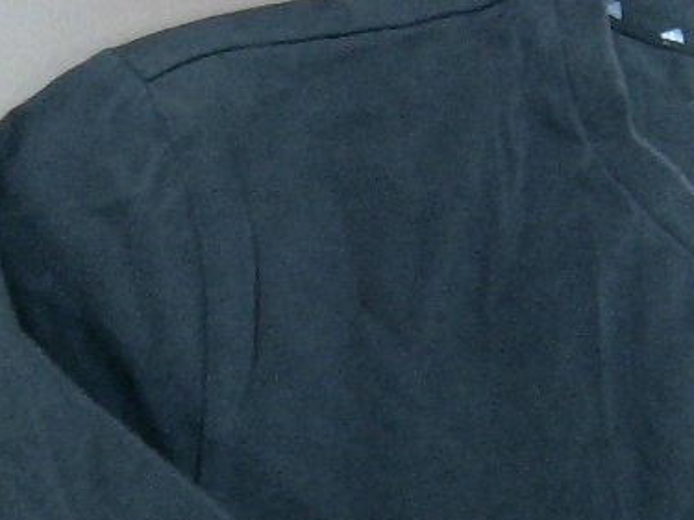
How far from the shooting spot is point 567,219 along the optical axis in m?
0.242

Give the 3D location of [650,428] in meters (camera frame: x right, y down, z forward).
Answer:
(0.081, 0.045, 0.227)

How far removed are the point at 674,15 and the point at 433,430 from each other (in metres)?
0.152

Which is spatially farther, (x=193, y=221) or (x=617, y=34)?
(x=617, y=34)

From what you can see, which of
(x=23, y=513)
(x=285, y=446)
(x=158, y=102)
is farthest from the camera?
(x=158, y=102)

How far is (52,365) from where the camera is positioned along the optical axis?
0.181 metres

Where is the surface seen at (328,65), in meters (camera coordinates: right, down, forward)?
(-0.005, -0.053, 0.239)

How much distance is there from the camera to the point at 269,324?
21.2cm

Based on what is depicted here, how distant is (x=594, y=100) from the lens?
256 mm

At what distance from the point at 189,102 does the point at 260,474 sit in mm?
96

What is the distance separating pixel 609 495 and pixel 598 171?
0.092 metres

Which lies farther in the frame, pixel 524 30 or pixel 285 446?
pixel 524 30

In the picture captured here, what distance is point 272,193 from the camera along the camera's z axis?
224 mm

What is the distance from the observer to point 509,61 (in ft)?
0.836

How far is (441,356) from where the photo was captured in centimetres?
21.9

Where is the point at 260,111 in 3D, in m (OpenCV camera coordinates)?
(-0.023, -0.039, 0.230)

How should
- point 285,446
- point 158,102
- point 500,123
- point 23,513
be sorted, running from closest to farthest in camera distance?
point 23,513
point 285,446
point 158,102
point 500,123

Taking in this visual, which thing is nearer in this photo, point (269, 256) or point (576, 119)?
point (269, 256)

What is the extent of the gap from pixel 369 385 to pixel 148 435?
5.4 cm

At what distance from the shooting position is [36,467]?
6.87 inches

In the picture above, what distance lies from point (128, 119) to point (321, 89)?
0.171 ft

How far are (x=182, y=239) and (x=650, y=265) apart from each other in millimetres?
130

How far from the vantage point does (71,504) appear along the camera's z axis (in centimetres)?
17.4
